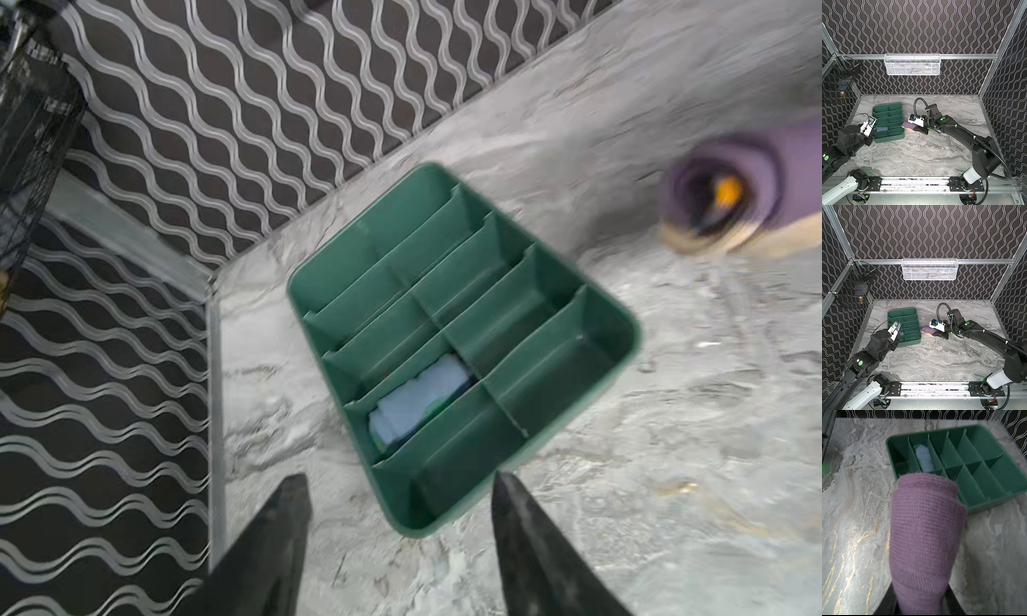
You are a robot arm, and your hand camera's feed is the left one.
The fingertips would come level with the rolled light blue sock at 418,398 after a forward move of 0.191 m.
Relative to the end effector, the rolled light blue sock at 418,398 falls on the right.
